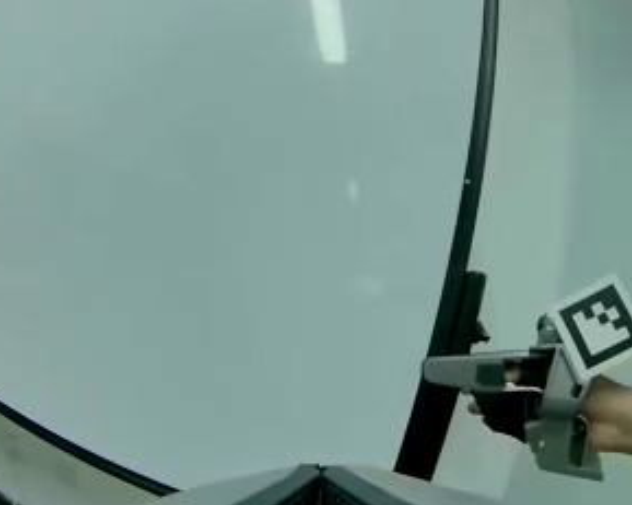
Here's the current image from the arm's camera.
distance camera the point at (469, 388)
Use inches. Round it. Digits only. 10
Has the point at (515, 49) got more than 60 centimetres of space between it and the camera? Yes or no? yes
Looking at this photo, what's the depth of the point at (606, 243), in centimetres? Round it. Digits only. 62
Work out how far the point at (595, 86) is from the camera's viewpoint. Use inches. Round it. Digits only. 27
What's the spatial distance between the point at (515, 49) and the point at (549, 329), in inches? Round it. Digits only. 39
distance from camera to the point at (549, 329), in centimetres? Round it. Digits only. 24
